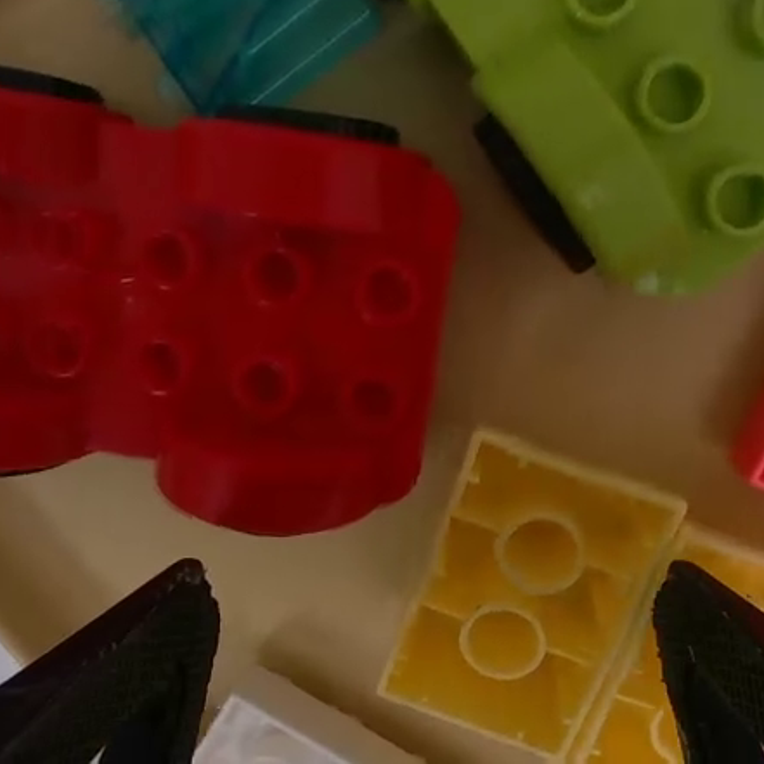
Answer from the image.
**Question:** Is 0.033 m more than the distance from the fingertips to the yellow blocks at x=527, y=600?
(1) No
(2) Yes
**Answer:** 2

